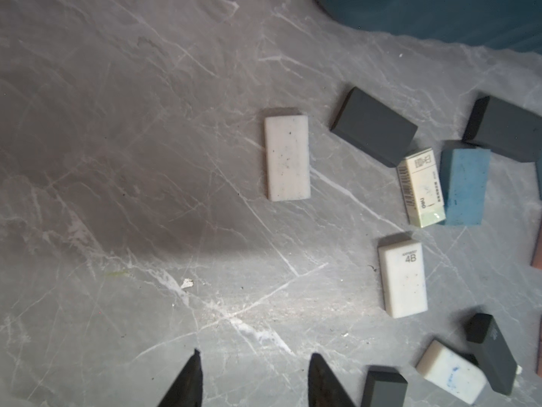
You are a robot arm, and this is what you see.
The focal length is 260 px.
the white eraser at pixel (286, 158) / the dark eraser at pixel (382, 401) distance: 6.5 inches.
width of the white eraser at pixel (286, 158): 1.0 inches.
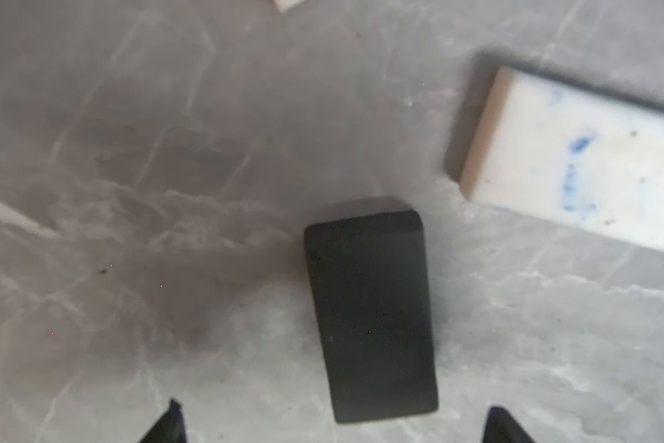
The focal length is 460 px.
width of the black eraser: 1.0 inches.
